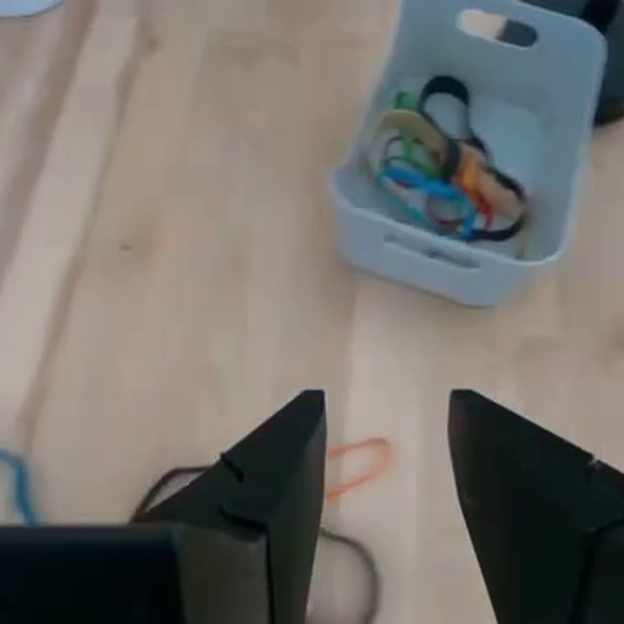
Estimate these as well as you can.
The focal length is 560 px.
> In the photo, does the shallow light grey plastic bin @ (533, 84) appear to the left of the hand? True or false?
false
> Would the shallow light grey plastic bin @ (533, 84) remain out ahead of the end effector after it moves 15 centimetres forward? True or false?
true
